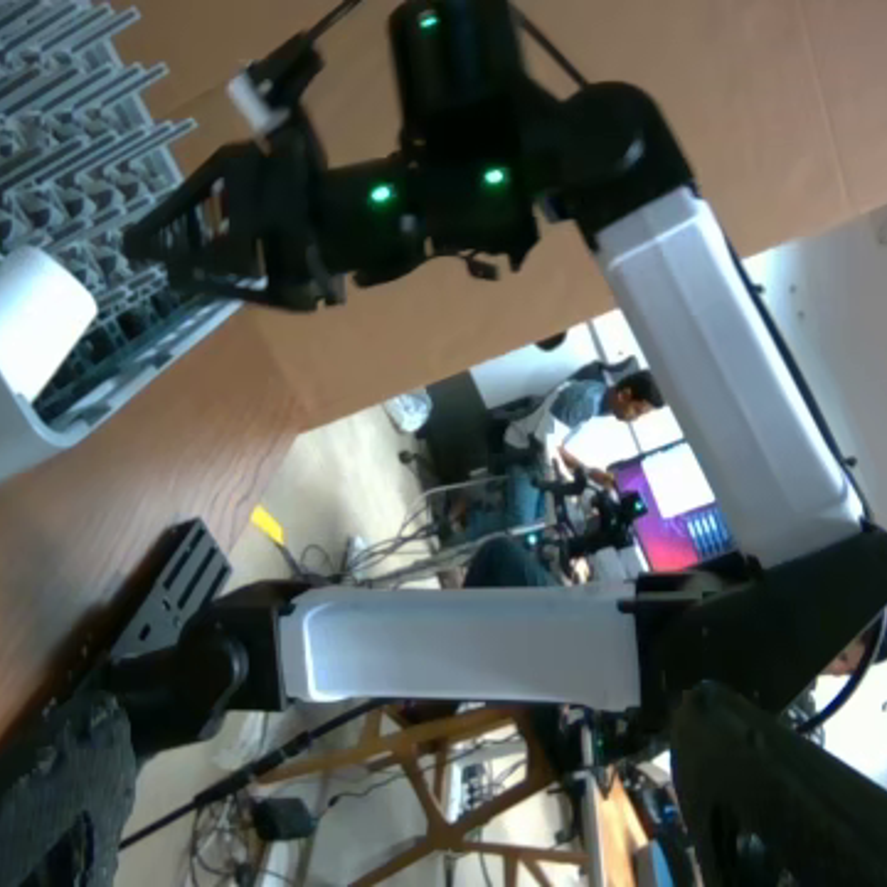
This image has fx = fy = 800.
Is the target, the small white cup near (33, 306), left or right of where the fingers are?
My answer: left.
Ignoring left-right and up-down, how far ahead of the fingers along the approach axis is the small white cup near (33, 306) (inches)?
14.6 in forward.
